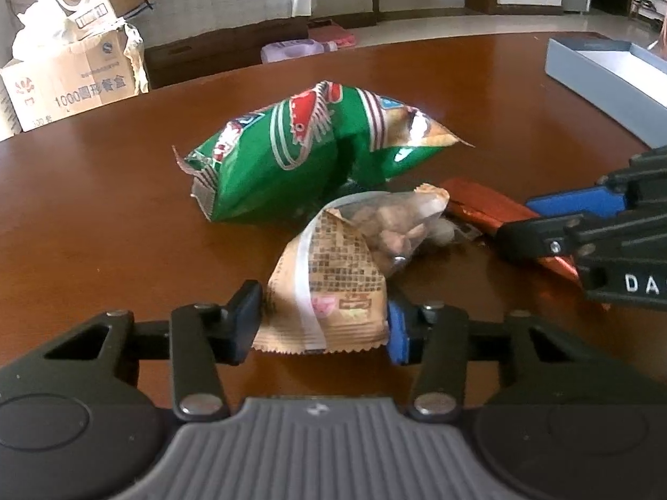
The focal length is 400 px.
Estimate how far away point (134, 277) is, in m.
0.188
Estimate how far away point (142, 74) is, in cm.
113.3
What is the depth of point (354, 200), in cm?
15.5
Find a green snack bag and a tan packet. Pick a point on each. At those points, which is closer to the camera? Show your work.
Green snack bag: pixel (280, 161), depth ≈ 16.3 cm
Tan packet: pixel (324, 298), depth ≈ 12.4 cm
Depths: 12.4 < 16.3
Closer to the camera: tan packet
